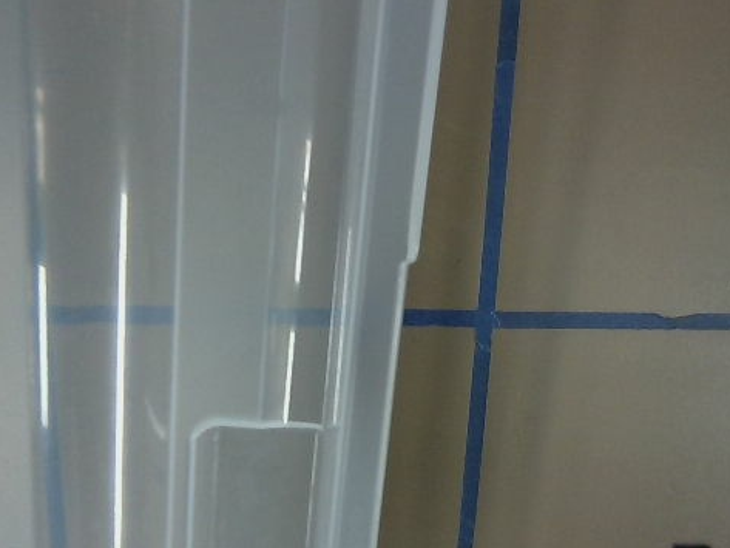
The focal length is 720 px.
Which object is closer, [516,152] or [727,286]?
[516,152]

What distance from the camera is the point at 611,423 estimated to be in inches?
16.60

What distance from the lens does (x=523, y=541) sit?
434 mm

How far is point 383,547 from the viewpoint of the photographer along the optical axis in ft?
1.40

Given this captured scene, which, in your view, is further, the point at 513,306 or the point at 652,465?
the point at 652,465

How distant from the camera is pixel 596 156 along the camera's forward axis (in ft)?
1.26

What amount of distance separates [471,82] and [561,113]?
51 millimetres

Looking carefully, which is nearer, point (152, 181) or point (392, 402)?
point (152, 181)

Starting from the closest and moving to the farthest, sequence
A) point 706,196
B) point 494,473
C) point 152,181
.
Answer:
point 152,181 < point 706,196 < point 494,473

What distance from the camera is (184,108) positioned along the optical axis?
35.7 centimetres

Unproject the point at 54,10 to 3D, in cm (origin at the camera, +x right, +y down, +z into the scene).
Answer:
(-14.3, -12.2, 34.2)

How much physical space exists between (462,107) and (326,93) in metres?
0.07

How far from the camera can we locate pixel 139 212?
36.7cm

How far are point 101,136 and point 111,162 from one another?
0.52 inches

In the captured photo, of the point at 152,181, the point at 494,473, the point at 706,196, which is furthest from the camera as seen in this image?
the point at 494,473

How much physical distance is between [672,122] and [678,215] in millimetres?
51

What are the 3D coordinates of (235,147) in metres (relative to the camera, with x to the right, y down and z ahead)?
(-0.065, -0.063, 0.365)

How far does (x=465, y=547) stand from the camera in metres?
0.43

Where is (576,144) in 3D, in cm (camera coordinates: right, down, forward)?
(11.3, -6.9, 38.1)

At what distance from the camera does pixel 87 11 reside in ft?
1.13

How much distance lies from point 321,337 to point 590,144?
6.99 inches

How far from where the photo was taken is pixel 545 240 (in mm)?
392

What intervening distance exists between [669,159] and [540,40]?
0.10 m
